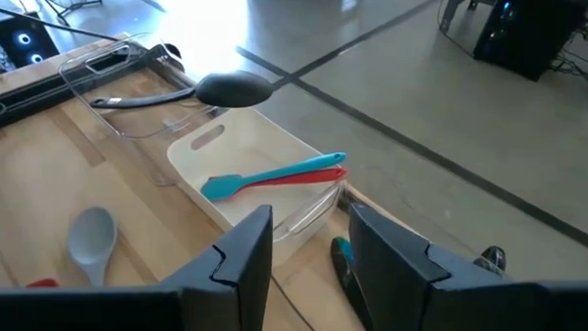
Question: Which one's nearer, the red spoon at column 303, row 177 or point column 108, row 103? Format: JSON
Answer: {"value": "red spoon at column 303, row 177"}

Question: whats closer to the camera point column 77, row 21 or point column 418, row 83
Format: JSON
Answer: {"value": "point column 418, row 83"}

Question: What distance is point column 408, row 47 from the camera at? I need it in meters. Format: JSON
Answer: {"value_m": 2.48}

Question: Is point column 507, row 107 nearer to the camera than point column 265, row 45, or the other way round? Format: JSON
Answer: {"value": "point column 507, row 107"}

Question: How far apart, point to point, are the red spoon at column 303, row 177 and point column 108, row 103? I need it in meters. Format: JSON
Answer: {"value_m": 0.36}

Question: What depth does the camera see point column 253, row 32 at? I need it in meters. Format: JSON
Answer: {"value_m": 2.61}

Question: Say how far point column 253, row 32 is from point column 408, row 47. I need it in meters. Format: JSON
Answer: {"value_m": 1.23}

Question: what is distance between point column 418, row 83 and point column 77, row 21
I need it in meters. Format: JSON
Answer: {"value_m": 2.85}

